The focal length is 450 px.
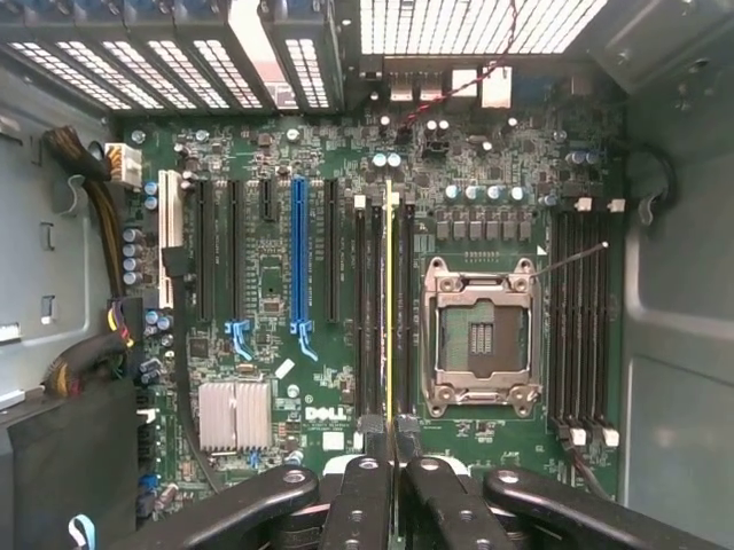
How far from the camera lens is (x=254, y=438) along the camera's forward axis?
0.286m

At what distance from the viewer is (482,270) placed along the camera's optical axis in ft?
0.950

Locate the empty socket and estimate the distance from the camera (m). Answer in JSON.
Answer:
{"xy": [479, 332], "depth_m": 0.289}

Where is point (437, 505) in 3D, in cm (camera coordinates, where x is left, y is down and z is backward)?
(-1.4, 4.4, -8.7)

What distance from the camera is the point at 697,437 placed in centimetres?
22.7

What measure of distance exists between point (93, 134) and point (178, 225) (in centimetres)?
7.2

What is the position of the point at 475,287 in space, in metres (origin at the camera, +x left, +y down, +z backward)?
(-0.069, 0.004, -0.286)

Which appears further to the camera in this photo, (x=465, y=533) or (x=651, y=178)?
(x=651, y=178)

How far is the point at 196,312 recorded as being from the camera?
0.935ft

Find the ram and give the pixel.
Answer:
(390, 298)

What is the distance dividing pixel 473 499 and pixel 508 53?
0.787 feet

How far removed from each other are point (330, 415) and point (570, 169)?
222 millimetres

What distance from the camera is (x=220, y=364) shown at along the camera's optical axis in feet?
0.966

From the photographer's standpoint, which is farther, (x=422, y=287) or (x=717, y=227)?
(x=422, y=287)

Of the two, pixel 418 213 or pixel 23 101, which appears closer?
pixel 23 101

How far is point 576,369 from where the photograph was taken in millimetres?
290

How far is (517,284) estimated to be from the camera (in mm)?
284

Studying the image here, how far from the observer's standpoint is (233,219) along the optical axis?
28.3cm

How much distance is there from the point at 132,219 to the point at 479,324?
0.770 feet
